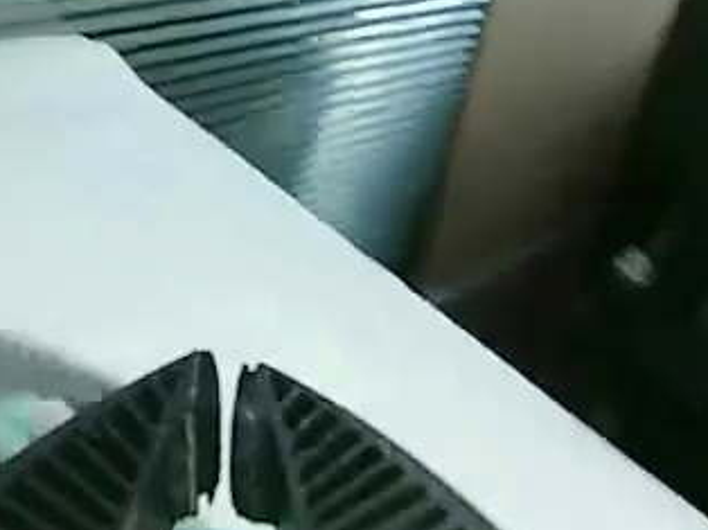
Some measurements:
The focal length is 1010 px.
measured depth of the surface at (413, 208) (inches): 54.5
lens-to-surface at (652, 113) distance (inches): 63.7
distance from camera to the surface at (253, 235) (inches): 26.3
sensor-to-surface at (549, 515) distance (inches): 21.4
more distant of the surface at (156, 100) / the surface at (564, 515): surface at (156, 100)
